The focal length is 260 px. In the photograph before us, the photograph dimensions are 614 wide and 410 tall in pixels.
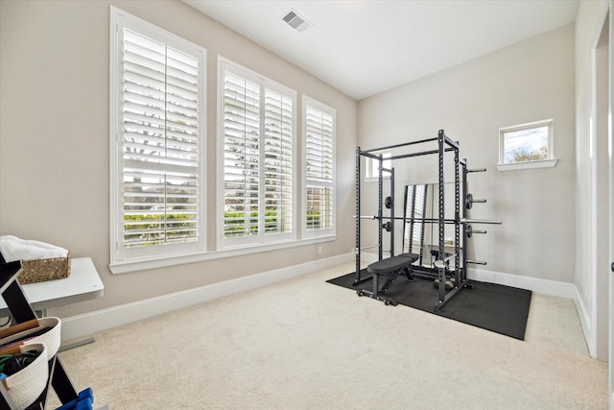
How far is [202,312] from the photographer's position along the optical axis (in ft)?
8.41

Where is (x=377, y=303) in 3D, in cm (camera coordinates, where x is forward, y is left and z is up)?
(281, -76, -107)

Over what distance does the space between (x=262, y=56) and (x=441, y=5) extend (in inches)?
83.6

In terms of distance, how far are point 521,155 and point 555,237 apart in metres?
1.08

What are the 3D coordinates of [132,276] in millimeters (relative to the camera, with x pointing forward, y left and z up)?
(2371, 1588, -647)

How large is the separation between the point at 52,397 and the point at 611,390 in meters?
2.99

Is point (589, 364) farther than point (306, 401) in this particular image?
Yes

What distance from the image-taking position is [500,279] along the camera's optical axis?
11.3ft

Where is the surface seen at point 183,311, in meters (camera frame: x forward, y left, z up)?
(2.59, 1.23, -1.06)

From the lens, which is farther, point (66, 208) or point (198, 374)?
point (66, 208)

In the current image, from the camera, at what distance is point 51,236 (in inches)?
78.2

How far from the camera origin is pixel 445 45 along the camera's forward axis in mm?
3391

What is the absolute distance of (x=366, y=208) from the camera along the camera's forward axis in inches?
196

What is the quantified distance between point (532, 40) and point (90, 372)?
5.44 m

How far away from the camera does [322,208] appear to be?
436cm

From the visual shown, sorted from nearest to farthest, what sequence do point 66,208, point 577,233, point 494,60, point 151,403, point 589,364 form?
point 151,403 → point 589,364 → point 66,208 → point 577,233 → point 494,60

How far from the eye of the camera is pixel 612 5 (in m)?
1.40

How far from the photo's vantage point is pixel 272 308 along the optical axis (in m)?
2.66

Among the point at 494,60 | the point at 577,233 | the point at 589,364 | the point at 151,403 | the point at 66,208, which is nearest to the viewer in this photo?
the point at 151,403

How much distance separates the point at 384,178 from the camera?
4.62 m

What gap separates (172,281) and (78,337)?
2.53 ft

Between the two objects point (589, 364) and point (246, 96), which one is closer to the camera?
point (589, 364)

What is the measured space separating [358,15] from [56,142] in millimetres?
3110
